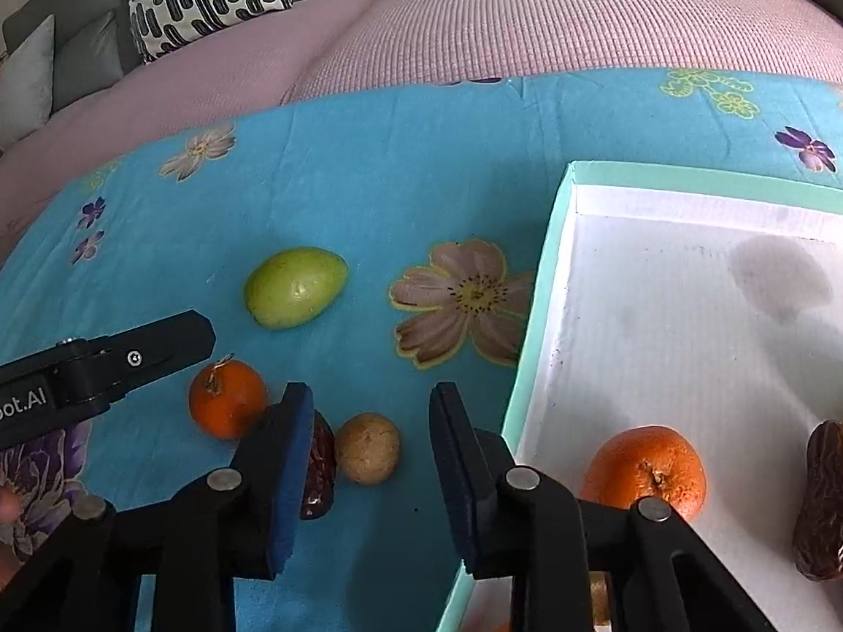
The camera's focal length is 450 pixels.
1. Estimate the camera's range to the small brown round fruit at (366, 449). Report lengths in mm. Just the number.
148
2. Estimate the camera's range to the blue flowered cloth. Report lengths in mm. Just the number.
271
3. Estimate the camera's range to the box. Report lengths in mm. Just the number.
152
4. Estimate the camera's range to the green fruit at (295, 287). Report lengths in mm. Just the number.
206
